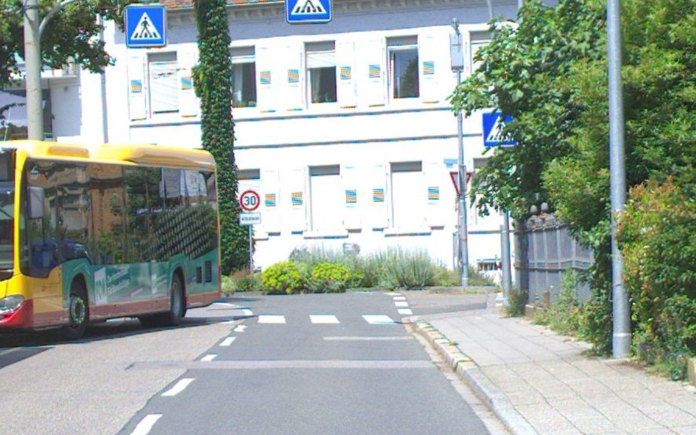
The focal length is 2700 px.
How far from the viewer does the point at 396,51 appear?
7816cm

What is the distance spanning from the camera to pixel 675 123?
92.3 ft

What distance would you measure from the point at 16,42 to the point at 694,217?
34.9 m

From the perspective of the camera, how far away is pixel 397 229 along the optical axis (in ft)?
256

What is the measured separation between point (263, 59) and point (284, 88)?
1151 mm

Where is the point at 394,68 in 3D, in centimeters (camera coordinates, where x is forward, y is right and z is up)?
(7824, 134, 426)

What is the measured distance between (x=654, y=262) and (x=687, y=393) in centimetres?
292

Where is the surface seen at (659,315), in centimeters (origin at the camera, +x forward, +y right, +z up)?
(2799, 324, -101)

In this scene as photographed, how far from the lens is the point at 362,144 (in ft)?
258

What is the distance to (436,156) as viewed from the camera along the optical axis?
7776cm

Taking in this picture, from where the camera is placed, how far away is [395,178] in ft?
257

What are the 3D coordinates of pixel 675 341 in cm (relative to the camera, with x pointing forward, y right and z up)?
(2749, 334, -126)

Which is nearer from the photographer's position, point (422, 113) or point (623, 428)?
point (623, 428)

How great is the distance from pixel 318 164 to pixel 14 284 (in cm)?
4269

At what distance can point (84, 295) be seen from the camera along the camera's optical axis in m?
40.7

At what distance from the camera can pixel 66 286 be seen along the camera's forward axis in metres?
39.8

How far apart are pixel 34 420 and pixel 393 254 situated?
5021 cm

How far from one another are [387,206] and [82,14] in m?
22.2

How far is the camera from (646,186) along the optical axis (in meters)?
27.7
